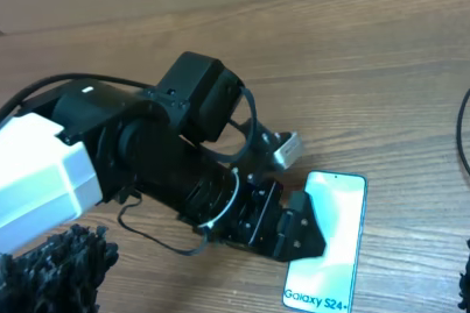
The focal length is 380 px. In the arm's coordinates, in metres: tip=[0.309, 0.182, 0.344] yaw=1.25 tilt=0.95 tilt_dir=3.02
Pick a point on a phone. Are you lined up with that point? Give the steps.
Phone: at (320, 282)
Going straight down, the gripper lands at: (379, 298)
Offset right in the picture: about -0.062 m
Offset up in the picture: about 0.015 m
Picture right, in the arm's axes = (cos(yaw), sin(yaw)) = (cos(1.25), sin(1.25)) = (0.315, 0.949)
Picture up, in the arm's axes = (-sin(yaw), cos(yaw)) = (-0.949, 0.315)
Move = offset right * picture right + offset up * picture up = -0.062 * (0.315, 0.949) + 0.015 * (-0.949, 0.315) = (-0.034, -0.054) m
Target = tip + move = (0.309, 0.182) + (-0.034, -0.054) = (0.275, 0.128) m
Distance to move = sqrt((-0.034)^2 + (-0.054)^2) = 0.064 m
Lined up (within 0.02 m)? 0.064 >= 0.02, so no
